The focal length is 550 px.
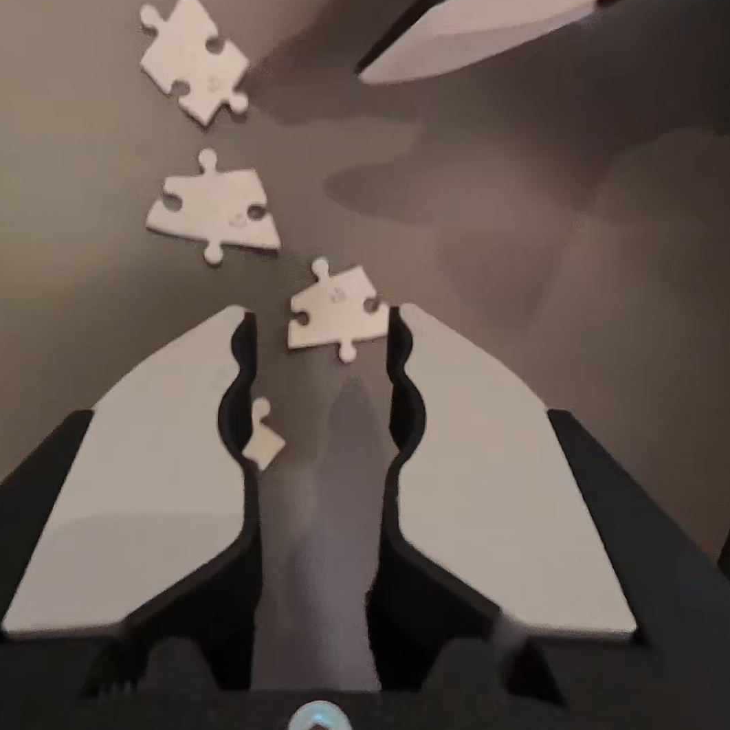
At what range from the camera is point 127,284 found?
0.159 meters

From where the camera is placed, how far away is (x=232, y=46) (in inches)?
6.76

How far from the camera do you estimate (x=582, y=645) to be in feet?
0.206

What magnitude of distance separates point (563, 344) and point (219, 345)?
160 mm

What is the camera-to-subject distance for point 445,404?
0.096 m

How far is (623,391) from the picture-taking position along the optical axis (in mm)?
239

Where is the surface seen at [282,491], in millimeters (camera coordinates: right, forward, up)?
(-27, 177, -41)

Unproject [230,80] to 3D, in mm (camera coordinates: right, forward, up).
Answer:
(-43, 171, 90)

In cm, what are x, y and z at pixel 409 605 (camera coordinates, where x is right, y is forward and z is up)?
(0.5, 7.4, -3.2)

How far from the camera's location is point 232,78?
0.562 ft

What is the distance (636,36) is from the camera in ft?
0.813

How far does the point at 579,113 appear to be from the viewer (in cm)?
23.3

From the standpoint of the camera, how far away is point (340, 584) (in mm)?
184
